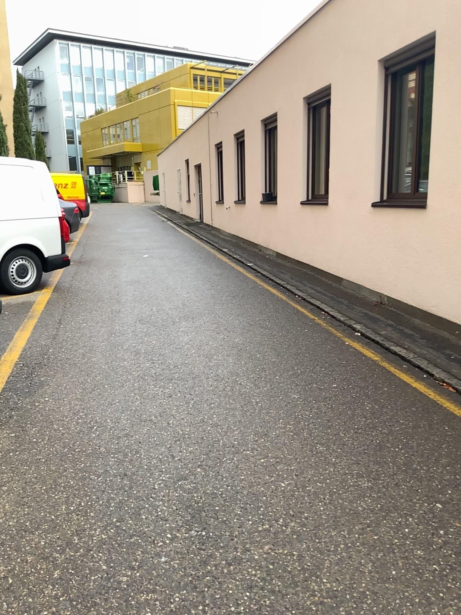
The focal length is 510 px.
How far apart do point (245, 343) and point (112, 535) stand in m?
2.84

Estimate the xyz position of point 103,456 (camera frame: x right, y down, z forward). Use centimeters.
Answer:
(-72, 89, 292)

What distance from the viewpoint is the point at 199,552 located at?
7.13 feet

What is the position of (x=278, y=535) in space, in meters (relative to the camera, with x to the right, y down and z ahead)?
(0.22, 1.05, 2.28)

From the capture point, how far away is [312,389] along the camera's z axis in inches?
154

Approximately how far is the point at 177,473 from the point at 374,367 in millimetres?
2274

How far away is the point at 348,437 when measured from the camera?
3184 mm

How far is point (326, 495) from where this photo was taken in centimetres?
258

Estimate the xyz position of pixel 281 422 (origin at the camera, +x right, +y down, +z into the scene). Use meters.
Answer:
(0.34, 0.81, 3.37)

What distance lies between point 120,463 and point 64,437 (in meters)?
0.49

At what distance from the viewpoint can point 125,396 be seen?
375cm

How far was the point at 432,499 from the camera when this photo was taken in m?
2.56

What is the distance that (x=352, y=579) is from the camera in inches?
80.5

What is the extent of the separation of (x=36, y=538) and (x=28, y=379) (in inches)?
77.2

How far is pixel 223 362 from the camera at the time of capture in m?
4.46

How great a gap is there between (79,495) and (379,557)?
4.76 ft

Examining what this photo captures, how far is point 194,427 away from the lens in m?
3.29

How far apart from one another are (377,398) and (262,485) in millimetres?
1464
